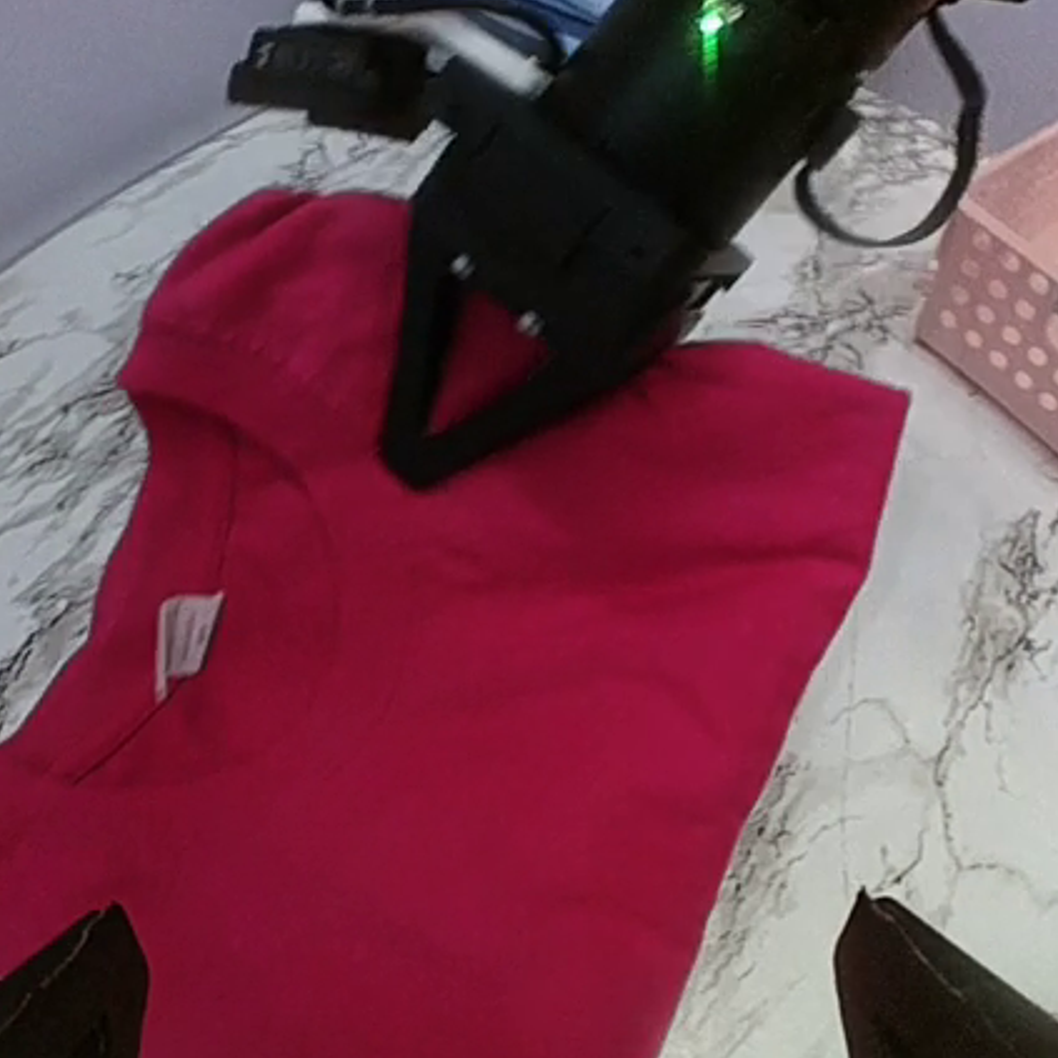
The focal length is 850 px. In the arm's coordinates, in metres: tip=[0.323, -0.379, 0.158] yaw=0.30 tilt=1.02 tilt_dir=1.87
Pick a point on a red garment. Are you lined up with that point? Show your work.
Red garment: pixel (413, 846)
Spot straight below the gripper: (495, 1000)
Offset right in the picture ≈ -0.021 m
Offset up in the picture ≈ 0.042 m
Picture right, in the arm's axes = (cos(yaw), sin(yaw)) = (cos(0.30), sin(0.30)) = (0.955, 0.296)
Picture up, in the arm's axes = (-sin(yaw), cos(yaw)) = (-0.296, 0.955)
Move = offset right · picture right + offset up · picture up = -0.021 · (0.955, 0.296) + 0.042 · (-0.296, 0.955) = (-0.032, 0.034) m
Goal = tip + move = (0.323, -0.379) + (-0.032, 0.034) = (0.291, -0.345) m
Length of the move = √((-0.032)² + 0.034²) = 0.047 m
Lined up (within 0.02 m)? 0.047 ≥ 0.02, so no
